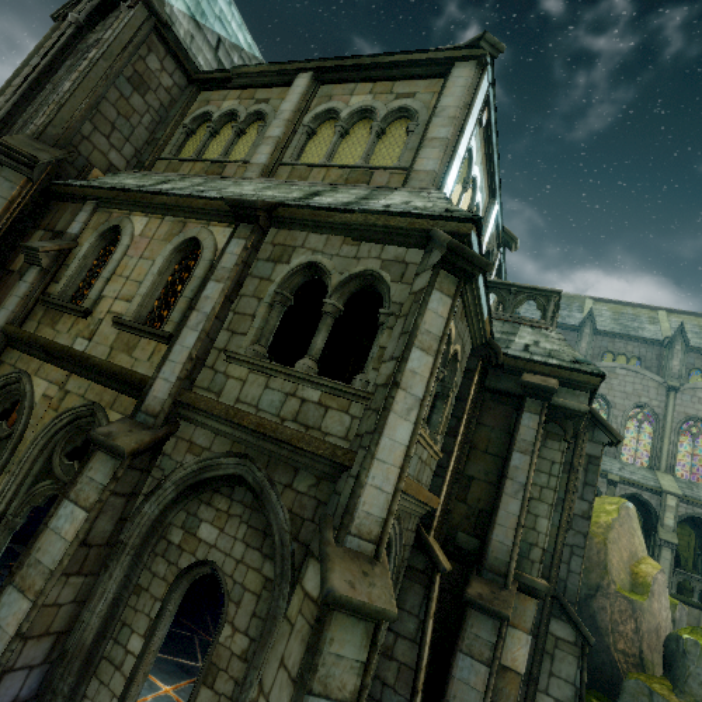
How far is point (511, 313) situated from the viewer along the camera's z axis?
39.9 ft

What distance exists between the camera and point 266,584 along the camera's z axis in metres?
5.81

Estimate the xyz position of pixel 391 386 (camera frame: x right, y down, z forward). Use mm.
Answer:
(485, 416, 5593)

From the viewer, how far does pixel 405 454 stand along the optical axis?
5565 mm

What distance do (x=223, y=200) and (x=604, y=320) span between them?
42009 mm

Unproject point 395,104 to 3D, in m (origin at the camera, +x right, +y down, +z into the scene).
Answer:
(1.02, -5.75, 10.03)

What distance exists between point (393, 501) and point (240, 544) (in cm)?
222

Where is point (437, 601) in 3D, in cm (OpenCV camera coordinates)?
(155, 450, 862)

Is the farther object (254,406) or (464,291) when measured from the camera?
(464,291)

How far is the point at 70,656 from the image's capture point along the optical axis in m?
6.02

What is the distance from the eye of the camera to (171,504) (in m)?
6.60

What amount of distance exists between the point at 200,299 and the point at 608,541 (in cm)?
1312

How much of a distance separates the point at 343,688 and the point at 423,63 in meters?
11.3

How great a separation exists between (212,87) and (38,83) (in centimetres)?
494

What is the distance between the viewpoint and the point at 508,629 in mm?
8825

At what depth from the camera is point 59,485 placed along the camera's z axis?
7187 millimetres

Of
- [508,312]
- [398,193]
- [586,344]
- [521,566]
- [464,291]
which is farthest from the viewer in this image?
[586,344]

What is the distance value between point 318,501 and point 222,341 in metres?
2.97

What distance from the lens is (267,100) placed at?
38.5 feet

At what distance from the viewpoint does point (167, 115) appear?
41.9 feet

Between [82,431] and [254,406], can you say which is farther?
[82,431]

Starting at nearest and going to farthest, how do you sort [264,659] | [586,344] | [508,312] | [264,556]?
1. [264,659]
2. [264,556]
3. [508,312]
4. [586,344]

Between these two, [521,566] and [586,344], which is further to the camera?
[586,344]
